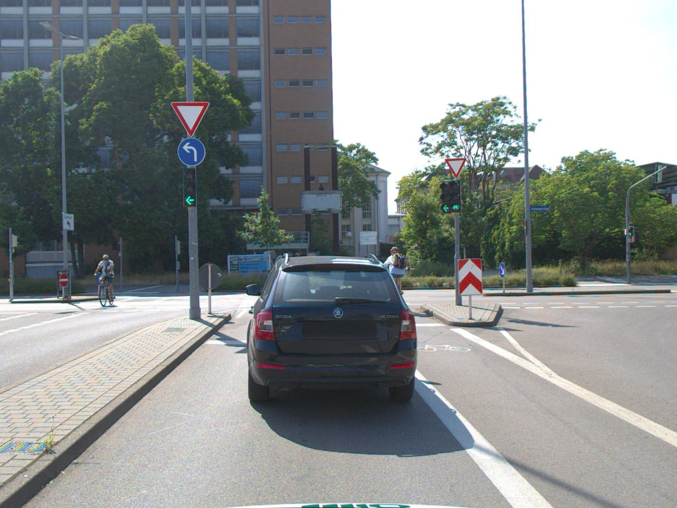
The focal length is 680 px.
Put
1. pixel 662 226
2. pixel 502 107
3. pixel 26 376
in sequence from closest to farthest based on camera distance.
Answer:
pixel 26 376, pixel 662 226, pixel 502 107

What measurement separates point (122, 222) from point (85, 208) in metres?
3.08

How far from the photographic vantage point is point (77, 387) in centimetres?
729

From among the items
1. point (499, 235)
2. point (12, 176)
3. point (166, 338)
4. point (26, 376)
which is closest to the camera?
point (26, 376)

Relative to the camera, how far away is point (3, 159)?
5551cm

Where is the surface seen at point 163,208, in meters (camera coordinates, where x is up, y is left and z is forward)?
(3.35, 13.54, 52.58)

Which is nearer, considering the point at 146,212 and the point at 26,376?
the point at 26,376

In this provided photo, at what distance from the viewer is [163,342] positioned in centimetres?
1080

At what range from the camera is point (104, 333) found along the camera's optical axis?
13.5 meters

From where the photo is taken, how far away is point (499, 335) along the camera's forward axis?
42.0ft

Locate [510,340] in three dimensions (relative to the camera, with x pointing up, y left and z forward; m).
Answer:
(-1.45, -3.03, 12.15)

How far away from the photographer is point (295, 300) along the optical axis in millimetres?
6350

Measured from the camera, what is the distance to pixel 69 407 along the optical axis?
6244 millimetres

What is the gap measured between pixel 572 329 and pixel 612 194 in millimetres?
32280

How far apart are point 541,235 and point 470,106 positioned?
22.2 m

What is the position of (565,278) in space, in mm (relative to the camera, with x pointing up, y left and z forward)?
(-1340, -13009, 39680)

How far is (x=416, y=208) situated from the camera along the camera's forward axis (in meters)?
78.3

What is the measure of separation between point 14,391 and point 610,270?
46026 millimetres

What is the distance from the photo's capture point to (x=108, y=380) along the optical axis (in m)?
7.47

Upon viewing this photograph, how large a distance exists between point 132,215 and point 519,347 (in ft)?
144

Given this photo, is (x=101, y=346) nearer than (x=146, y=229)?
Yes

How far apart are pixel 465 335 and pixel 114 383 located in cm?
737
